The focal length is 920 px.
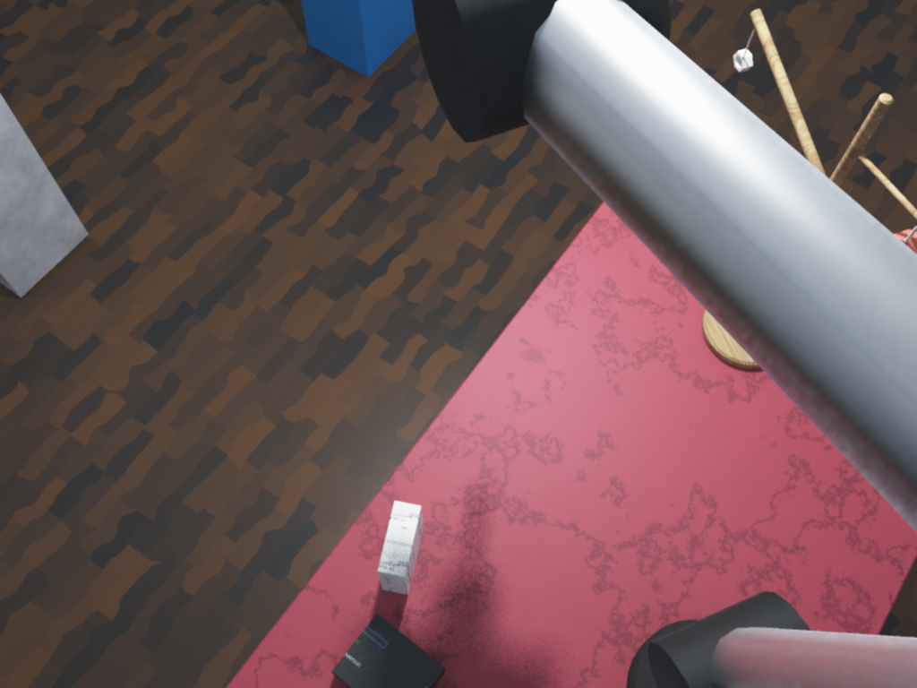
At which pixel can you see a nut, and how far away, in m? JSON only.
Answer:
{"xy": [741, 61], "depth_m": 0.960}

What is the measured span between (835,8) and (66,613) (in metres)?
2.181

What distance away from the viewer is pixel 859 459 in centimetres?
38.2

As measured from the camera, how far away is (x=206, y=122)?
2.106 meters

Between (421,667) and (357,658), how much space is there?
0.212 feet

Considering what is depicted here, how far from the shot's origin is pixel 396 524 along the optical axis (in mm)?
932

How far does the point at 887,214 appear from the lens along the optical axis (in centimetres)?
200.8

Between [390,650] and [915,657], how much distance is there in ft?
1.822

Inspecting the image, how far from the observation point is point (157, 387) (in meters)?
1.808

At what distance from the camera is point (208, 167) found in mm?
2048

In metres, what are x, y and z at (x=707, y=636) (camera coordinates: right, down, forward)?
(0.210, 0.246, 0.777)

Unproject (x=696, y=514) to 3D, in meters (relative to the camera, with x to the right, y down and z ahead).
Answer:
(0.264, 0.190, 1.026)

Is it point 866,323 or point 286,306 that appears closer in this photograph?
point 866,323

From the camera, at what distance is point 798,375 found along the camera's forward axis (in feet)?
1.289

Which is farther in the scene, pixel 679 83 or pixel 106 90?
pixel 106 90

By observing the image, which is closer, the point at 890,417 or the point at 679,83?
the point at 890,417

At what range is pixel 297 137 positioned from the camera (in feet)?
6.852

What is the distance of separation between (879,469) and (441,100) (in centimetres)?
33.4
